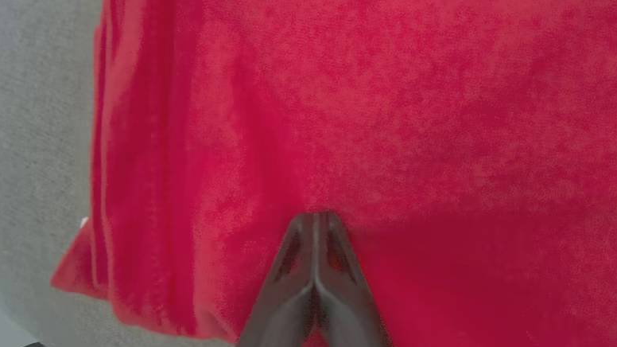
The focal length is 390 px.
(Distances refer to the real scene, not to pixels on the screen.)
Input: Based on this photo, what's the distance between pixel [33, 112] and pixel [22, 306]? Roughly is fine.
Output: About 8 cm.
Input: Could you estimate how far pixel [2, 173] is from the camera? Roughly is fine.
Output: 17 cm.
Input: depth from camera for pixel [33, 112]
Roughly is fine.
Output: Depth: 17 cm.
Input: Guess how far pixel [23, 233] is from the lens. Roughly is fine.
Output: Roughly 17 cm from the viewpoint.
